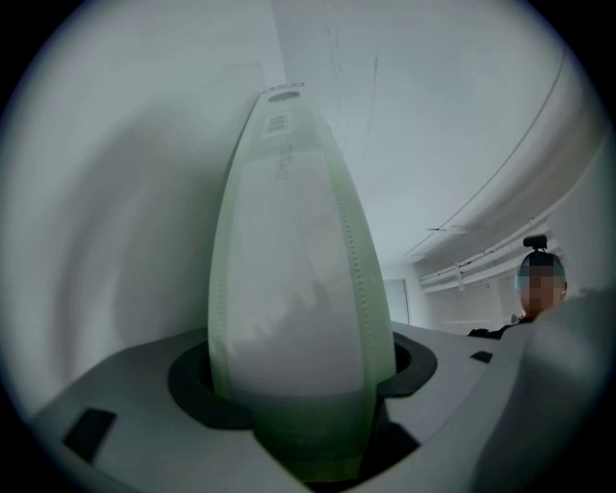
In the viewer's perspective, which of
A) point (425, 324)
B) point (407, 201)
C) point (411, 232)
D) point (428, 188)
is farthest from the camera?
point (425, 324)

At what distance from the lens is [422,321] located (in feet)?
5.823

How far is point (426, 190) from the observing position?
68.6 cm

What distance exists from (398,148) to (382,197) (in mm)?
328

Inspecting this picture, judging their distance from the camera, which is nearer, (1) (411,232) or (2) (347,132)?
(2) (347,132)

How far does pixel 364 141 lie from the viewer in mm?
535

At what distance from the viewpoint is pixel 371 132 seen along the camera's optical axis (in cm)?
49.3

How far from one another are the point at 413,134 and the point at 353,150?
0.915ft

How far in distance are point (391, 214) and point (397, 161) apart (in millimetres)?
423

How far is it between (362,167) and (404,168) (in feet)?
0.728

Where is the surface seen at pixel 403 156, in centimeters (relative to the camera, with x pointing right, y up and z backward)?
(45.6, 43.3, -55.4)

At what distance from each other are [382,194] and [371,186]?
104mm

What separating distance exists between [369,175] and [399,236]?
2.371ft

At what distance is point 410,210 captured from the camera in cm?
86.4

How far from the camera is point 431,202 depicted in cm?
75.9

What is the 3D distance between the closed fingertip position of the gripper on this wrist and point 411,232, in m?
1.318

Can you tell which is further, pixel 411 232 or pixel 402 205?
pixel 411 232

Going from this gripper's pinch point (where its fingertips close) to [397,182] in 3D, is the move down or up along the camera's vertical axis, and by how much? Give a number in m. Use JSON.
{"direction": "up", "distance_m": 0.413}

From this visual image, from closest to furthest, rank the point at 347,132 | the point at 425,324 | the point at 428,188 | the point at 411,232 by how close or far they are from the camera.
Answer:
the point at 347,132, the point at 428,188, the point at 411,232, the point at 425,324

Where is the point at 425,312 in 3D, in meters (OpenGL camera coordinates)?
(1.851, -1.031, -1.804)

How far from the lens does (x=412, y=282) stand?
2039 mm

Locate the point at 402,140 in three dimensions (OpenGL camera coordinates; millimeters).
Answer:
(415, 470, -485)

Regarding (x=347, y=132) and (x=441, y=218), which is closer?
(x=347, y=132)

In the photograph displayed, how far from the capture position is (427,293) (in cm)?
186.6

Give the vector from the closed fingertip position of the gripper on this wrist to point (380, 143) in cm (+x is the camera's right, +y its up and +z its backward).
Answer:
(31.5, 51.4, -41.9)

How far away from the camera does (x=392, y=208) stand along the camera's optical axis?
0.882 meters
